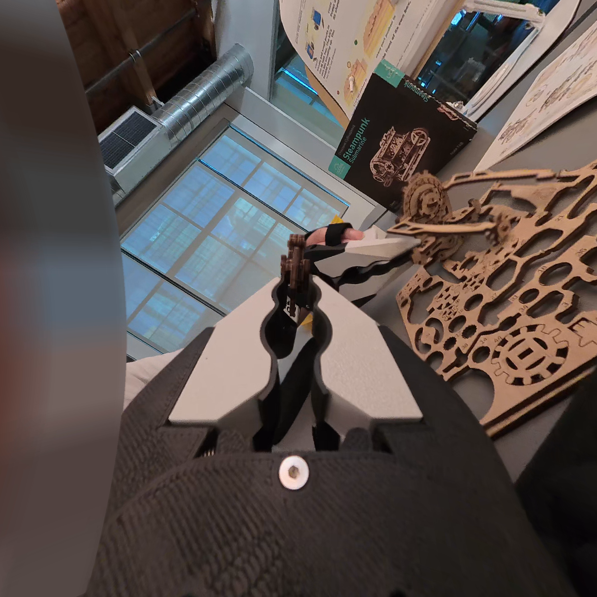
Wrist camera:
Of the dark kit box at [397, 139] and pixel [302, 78], which lies nearer to the camera? Return JSON.

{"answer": "dark kit box at [397, 139]"}

what is the distance from camera to pixel [131, 56] minus the distance to the model at [426, 206]
I need it in cm. Return JSON.

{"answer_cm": 190}

Please report the distance between the lens and pixel [185, 324]. I need it in cm. Return JSON.

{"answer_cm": 291}

Range to pixel [270, 269], in cm? Return JSON.

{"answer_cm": 327}

Of pixel [127, 227] and pixel [506, 383], which sits deeper in the scene? Return JSON.

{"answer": "pixel [127, 227]"}

Find the distance between pixel [476, 370] and the camera. I need it in cm. Return JSON.

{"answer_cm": 13}

